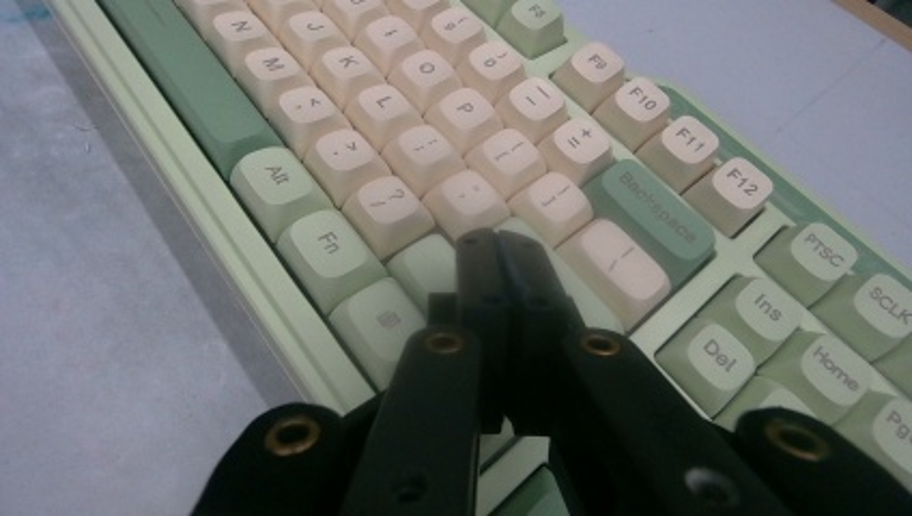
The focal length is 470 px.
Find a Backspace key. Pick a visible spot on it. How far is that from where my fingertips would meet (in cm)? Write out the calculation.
Where the fingertips would meet: at (492, 285), depth ≈ 11.2 cm
Backspace key: at (650, 216), depth ≈ 12.4 cm
Ahead = object depth - fingertip depth = 12.4 - 11.2 = 1.2 cm
Right of the fingertips ≈ 4.3 cm
Down from the fingertips ≈ -1.8 cm
Straight-line distance = sqrt(ahead^2 + right^2 + down^2) = sqrt(1.2^2 + 4.3^2 + (-1.8)^2) = 4.8 cm
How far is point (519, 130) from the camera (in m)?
0.138
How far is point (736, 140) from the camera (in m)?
0.151
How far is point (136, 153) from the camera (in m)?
0.144
